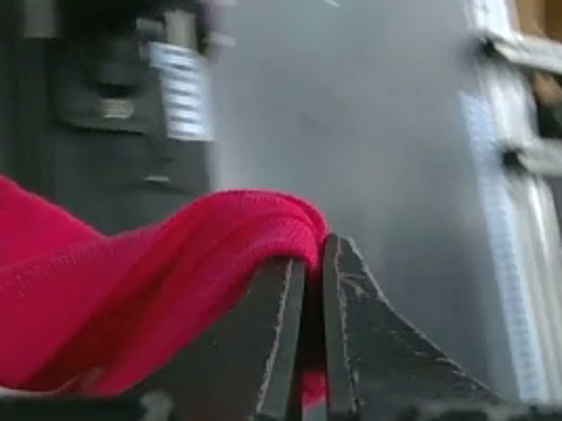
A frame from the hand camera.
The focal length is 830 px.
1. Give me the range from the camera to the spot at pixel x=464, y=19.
895 millimeters or so.
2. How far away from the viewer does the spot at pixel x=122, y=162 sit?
About 566 millimeters from the camera.
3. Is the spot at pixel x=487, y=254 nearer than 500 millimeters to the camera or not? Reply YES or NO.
NO
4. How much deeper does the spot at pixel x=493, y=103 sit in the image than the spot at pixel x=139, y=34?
By about 313 millimeters.
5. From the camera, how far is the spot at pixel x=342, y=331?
Roughly 99 millimeters from the viewpoint.
